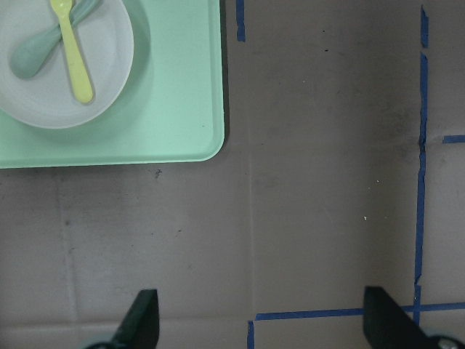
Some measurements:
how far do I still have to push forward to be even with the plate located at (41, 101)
27.9 cm ahead.
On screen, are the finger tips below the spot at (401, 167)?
Yes.
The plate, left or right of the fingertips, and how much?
Roughly 25.8 cm left.
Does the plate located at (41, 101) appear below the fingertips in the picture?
No.
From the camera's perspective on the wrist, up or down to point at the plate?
The answer is up.
